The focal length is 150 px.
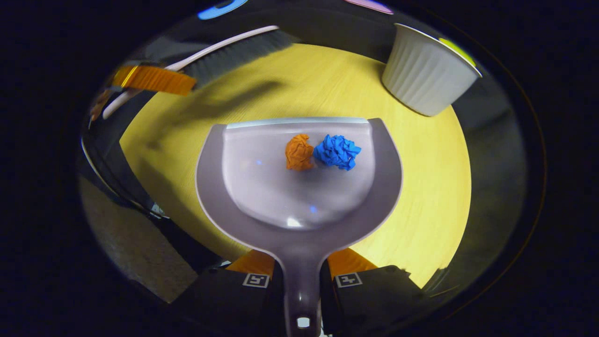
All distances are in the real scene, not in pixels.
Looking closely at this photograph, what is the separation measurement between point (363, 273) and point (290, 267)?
52 mm

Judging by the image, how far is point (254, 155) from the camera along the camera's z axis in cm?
18.0

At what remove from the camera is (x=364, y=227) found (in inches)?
4.71

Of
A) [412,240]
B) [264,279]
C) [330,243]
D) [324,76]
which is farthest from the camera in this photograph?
[324,76]

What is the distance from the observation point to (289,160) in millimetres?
175

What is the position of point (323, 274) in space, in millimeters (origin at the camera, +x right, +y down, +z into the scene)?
(15, 77, 77)

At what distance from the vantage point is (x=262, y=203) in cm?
16.5

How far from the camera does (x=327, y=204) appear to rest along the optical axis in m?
0.16

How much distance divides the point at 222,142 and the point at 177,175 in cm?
13.0

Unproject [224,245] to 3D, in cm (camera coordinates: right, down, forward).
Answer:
(-10.9, 12.0, 17.1)

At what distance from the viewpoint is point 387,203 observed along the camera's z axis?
0.12m

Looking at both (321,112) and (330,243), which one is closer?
(330,243)

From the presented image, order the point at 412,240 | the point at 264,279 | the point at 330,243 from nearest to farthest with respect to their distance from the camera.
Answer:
the point at 264,279, the point at 330,243, the point at 412,240

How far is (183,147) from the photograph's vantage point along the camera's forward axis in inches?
8.65

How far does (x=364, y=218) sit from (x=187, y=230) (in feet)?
0.83

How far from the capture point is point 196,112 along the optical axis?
0.25 metres

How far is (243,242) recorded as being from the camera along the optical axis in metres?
0.11

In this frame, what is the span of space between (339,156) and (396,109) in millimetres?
228

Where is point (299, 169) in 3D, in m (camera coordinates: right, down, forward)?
(-0.001, -0.003, 0.174)

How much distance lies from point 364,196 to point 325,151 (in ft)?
0.25

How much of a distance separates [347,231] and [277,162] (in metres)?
0.12

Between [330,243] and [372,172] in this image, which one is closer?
[330,243]
